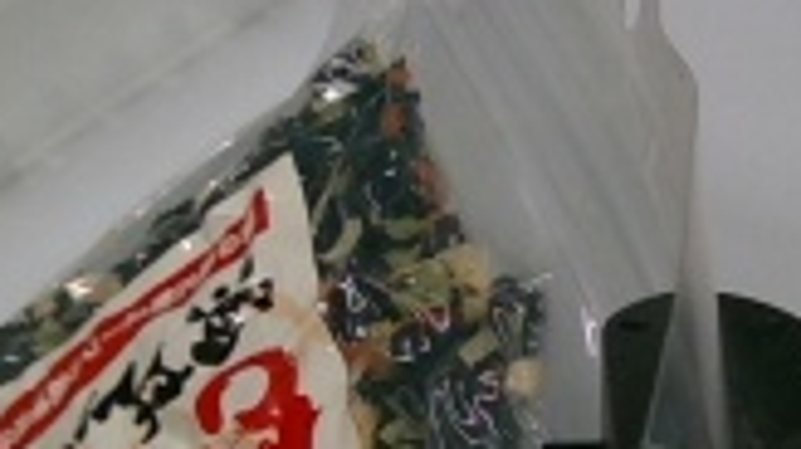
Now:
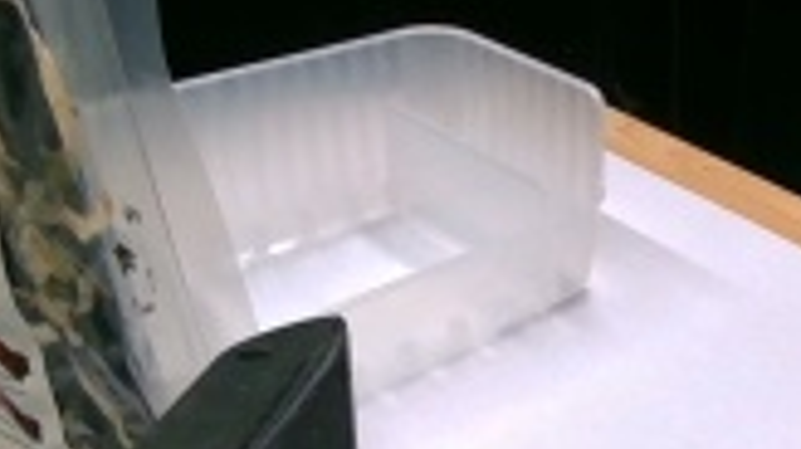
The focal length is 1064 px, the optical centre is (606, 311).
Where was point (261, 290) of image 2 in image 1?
out of view
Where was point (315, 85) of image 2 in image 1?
out of view
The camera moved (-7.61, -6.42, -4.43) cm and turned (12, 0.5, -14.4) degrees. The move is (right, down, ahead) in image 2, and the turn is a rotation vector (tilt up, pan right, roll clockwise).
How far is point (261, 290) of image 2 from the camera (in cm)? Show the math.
In image 1: out of view, so can't triangulate
Estimated depth ~ 48.6 cm
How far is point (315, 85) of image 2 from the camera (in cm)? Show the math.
In image 1: out of view, so can't triangulate
Estimated depth ~ 48.8 cm
